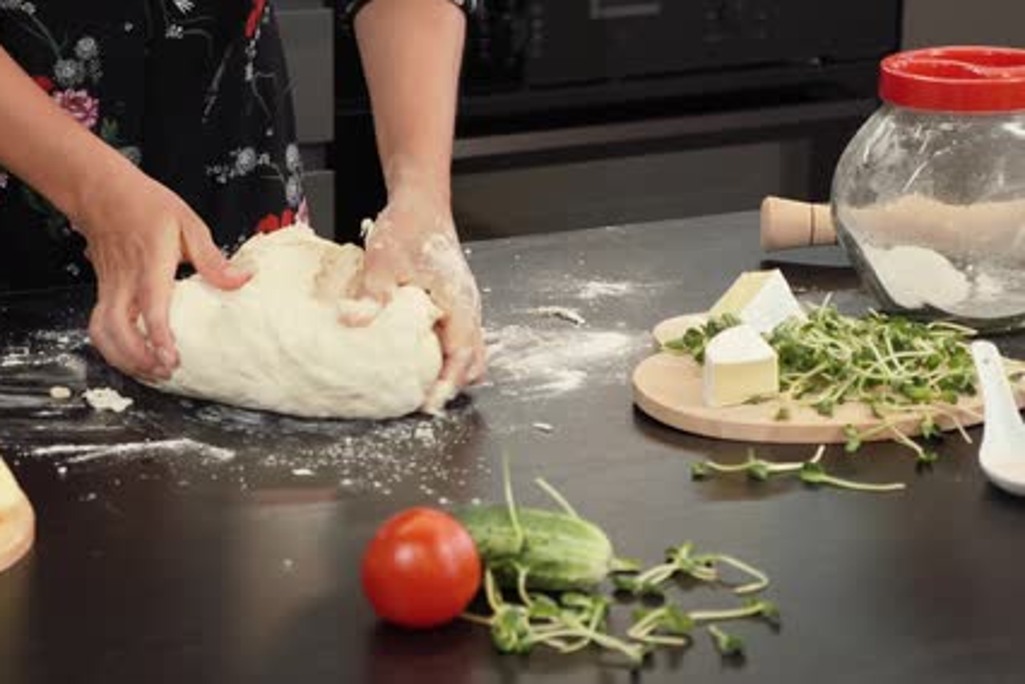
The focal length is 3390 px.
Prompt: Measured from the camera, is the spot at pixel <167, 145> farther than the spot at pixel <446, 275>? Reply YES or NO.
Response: YES

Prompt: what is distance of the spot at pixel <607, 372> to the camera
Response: Approx. 2.69 meters

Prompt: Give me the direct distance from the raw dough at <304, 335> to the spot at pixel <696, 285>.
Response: Approx. 0.44 meters

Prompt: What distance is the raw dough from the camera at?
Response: Approx. 2.64 meters

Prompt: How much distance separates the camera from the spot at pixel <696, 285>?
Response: Approx. 2.92 meters

